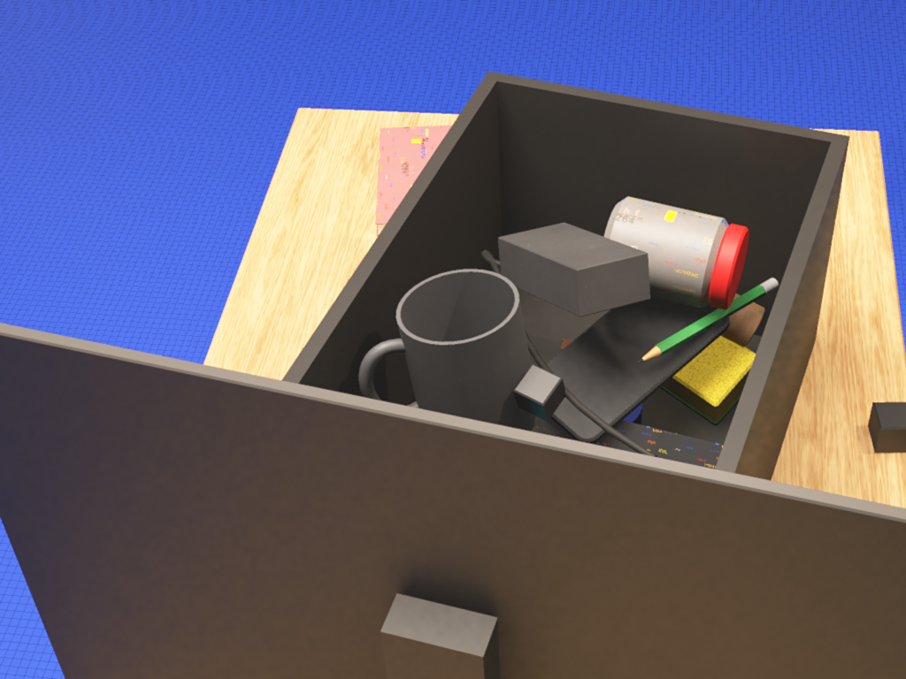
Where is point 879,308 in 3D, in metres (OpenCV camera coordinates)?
(0.383, -0.027, 1.318)

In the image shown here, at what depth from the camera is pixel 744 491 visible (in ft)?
2.082

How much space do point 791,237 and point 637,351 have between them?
175mm

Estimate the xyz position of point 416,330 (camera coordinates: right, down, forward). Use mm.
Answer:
(-26, -7, 1056)

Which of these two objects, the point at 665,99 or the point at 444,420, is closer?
the point at 444,420

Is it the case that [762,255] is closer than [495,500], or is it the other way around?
[495,500]

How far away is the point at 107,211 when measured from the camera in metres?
2.891

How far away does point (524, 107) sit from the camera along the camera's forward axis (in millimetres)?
1227

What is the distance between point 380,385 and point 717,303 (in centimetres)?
26.5

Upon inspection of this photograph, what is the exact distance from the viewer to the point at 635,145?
3.968 ft

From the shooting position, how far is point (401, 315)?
40.38 inches

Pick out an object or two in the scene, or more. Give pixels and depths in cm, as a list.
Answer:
- pencil (710, 320): 114.3 cm
- cube (540, 392): 101.1 cm

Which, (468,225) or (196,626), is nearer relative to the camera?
(196,626)

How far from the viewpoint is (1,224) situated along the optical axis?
287.9 cm

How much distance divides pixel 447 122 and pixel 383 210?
17.8cm

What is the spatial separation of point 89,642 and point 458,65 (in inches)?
95.95

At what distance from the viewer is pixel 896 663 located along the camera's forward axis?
68.1cm

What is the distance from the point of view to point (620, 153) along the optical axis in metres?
1.221
